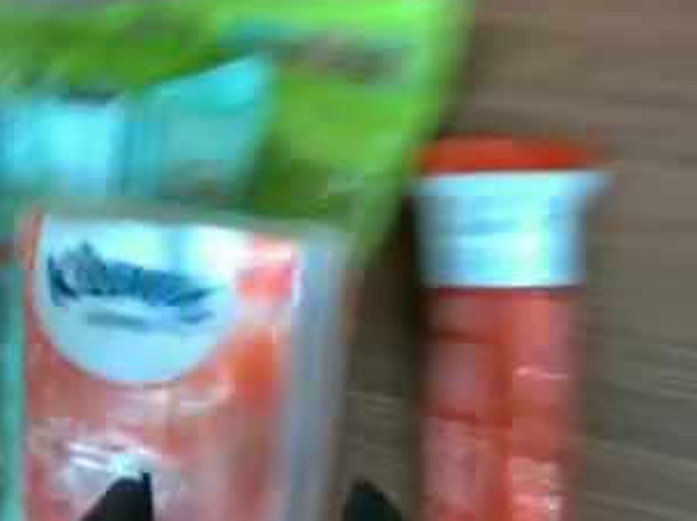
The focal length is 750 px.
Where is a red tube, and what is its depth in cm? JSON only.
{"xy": [508, 187], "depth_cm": 15.5}
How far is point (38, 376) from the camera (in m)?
0.116
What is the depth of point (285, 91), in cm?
16.2
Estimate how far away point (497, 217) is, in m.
0.156
